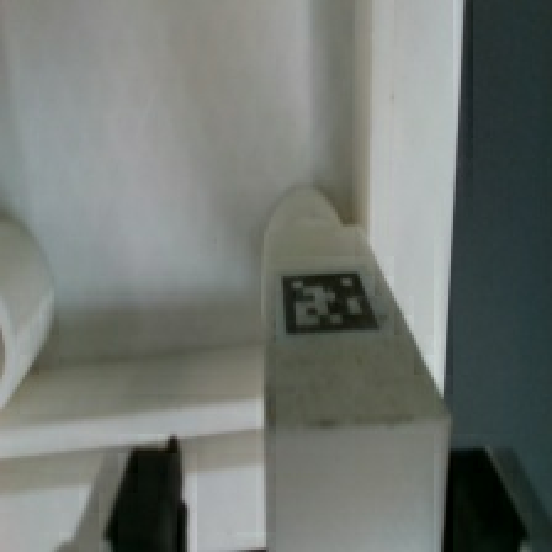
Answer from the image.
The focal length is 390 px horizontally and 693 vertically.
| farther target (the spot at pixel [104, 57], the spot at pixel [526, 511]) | The spot at pixel [104, 57]. |
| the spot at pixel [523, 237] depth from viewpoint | 15.8 cm. |
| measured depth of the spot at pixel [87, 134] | 14.4 cm. |
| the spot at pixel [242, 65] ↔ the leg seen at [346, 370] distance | 8.8 cm. |
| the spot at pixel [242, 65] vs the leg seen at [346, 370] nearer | The leg seen at [346, 370]. |
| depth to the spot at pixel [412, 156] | 12.3 cm. |
